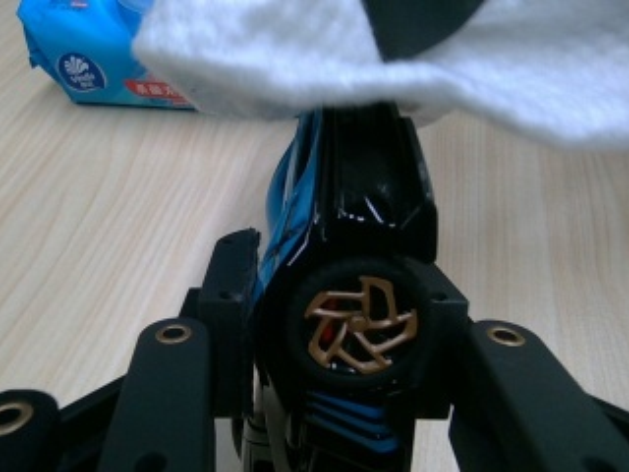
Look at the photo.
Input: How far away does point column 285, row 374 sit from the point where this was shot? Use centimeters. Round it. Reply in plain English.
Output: Point column 285, row 374 is at a depth of 8 cm.
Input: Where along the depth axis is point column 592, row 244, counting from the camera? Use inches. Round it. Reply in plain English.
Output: The estimated depth of point column 592, row 244 from the camera is 9 in.
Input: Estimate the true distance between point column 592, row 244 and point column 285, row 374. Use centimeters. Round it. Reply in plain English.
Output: The direct distance between point column 592, row 244 and point column 285, row 374 works out to 20 cm.
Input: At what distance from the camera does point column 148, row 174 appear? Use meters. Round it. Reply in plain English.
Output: The camera is separated from point column 148, row 174 by 0.25 m.
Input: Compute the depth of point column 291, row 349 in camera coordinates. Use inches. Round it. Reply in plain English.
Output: The range from the camera to point column 291, row 349 is 3 in.
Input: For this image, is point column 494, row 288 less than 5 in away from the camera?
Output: no
